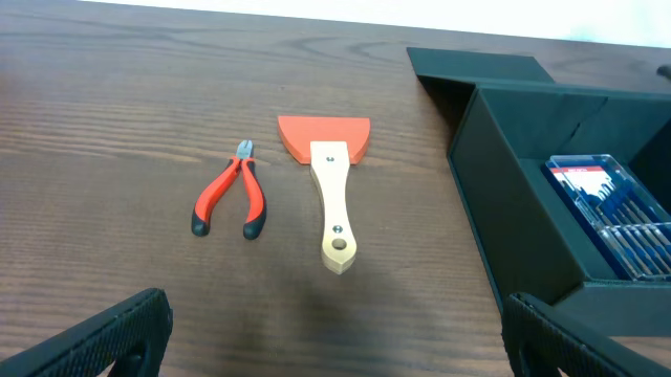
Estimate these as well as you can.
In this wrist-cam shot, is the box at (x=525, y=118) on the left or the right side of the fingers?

right

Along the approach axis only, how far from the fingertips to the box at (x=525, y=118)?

23.6 centimeters

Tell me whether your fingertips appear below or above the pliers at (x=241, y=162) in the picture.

below

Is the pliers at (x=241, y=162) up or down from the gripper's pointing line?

down

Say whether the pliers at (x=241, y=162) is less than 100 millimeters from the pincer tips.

no

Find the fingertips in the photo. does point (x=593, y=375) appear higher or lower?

lower

